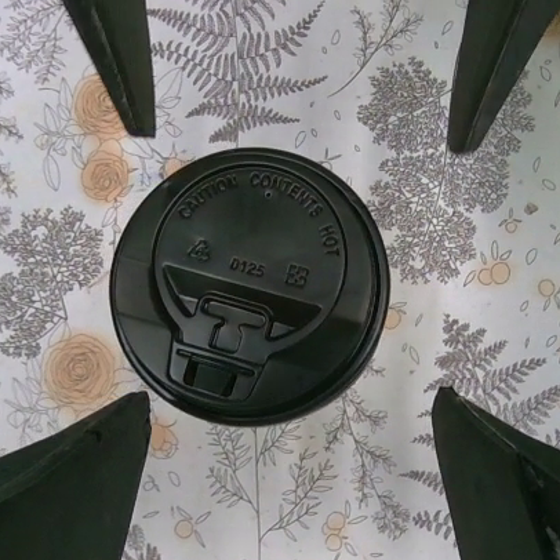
**Question:** The lid at column 250, row 304 sits on which side of the fingers, left or right?
**Answer:** Left

**Question:** How far ahead, along the approach direction, is the lid at column 250, row 304 from the gripper fingers? A rough figure will do.
**Answer:** 3 cm

